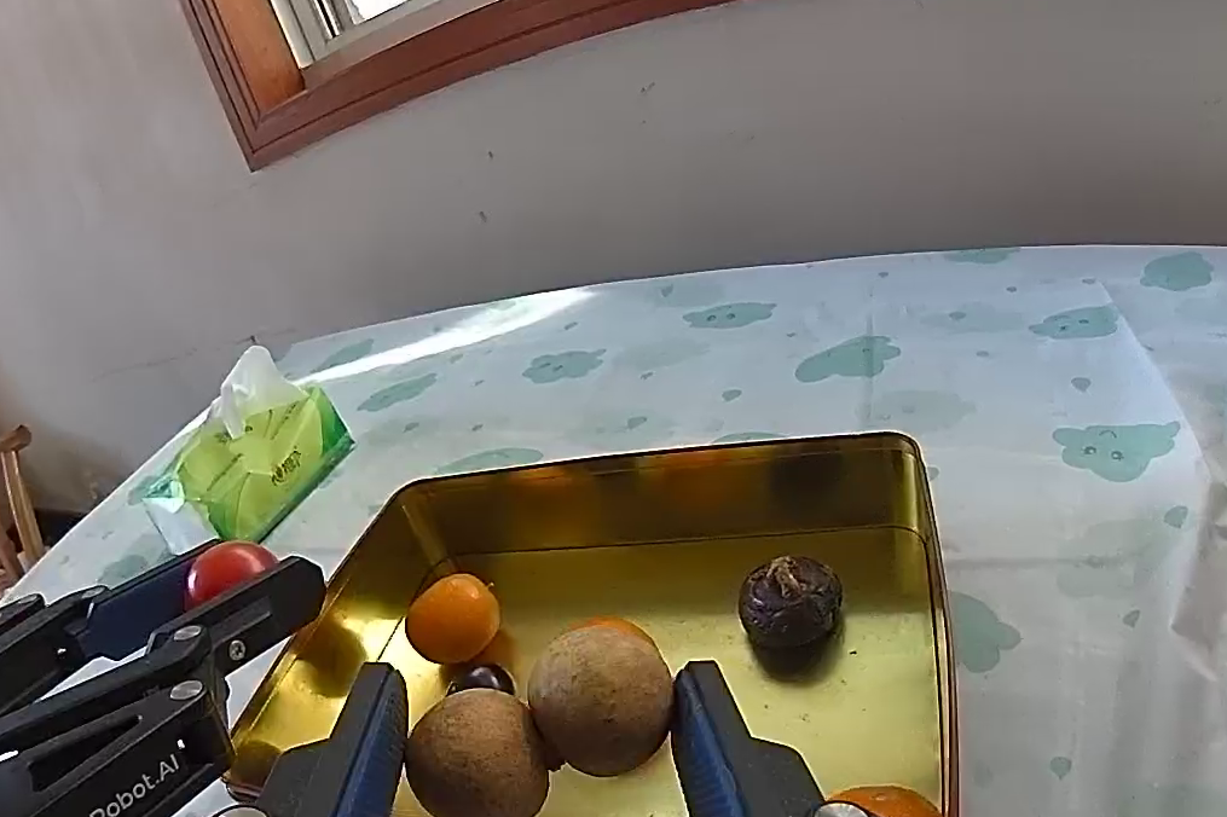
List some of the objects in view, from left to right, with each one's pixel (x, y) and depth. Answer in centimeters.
green tissue pack: [267, 440]; 47.8 cm
small orange fruit: [457, 616]; 29.7 cm
dark dried fruit: [791, 602]; 24.6 cm

